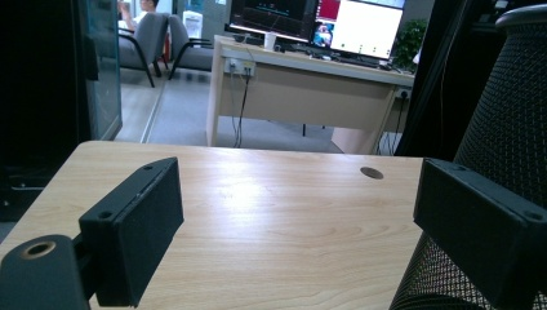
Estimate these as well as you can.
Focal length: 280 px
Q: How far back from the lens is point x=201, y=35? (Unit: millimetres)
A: Approx. 4081 mm
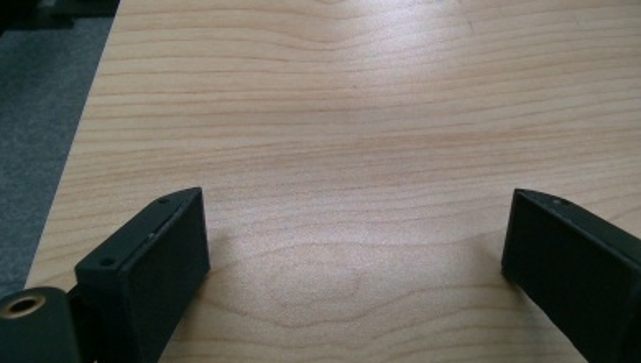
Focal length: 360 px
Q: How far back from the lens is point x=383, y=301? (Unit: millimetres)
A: Approx. 99 mm
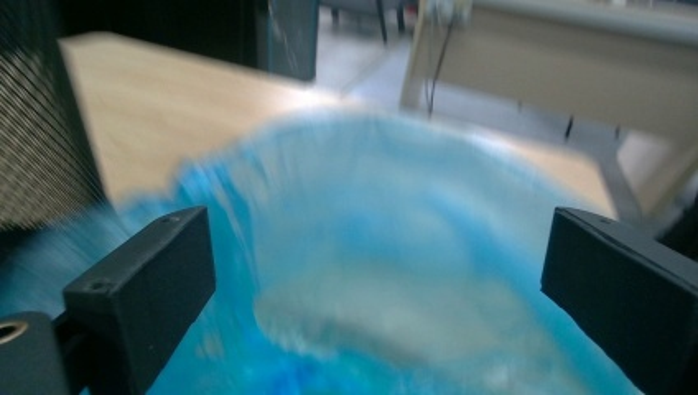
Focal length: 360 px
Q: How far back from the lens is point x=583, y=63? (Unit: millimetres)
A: Approx. 1299 mm
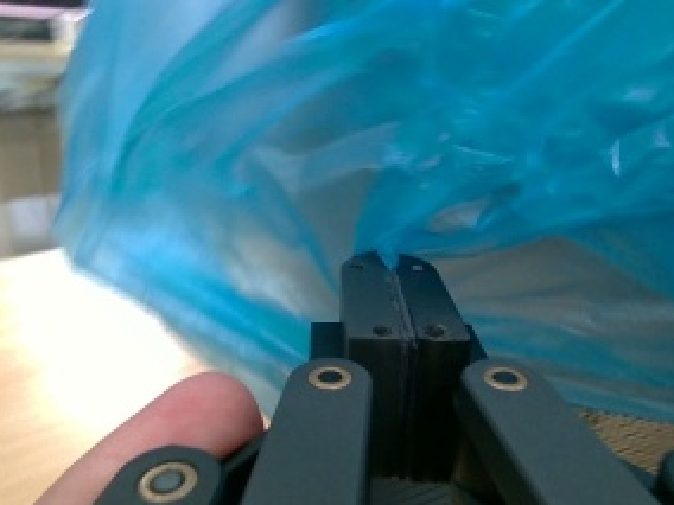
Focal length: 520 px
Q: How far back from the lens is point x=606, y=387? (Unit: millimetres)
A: Approx. 116 mm
